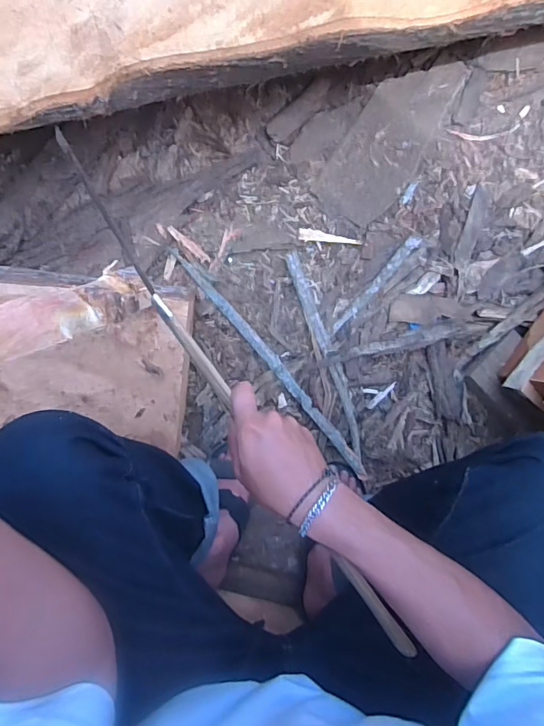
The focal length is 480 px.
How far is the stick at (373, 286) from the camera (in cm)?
92.0
